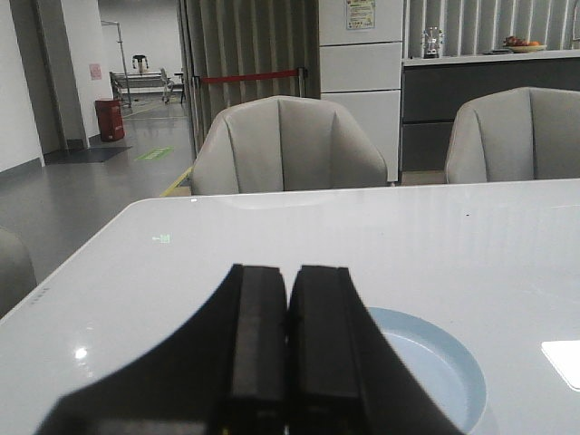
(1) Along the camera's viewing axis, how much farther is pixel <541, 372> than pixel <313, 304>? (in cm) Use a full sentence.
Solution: From the camera, pixel <541, 372> is more distant than pixel <313, 304> by 28.5 cm.
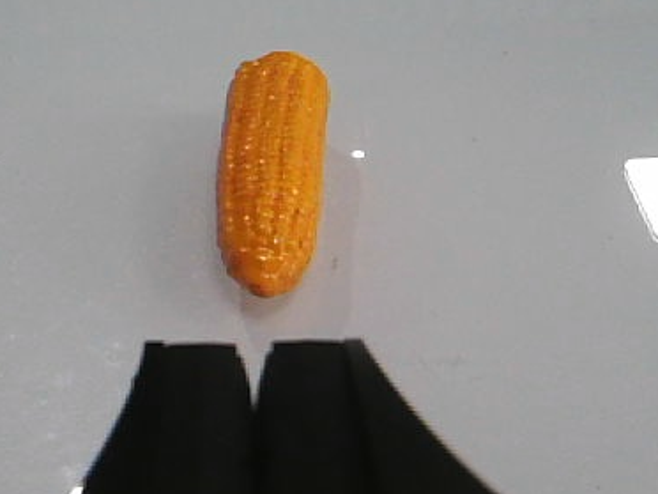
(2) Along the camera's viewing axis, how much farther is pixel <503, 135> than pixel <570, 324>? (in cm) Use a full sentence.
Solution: From the camera, pixel <503, 135> is more distant than pixel <570, 324> by 9.1 cm.
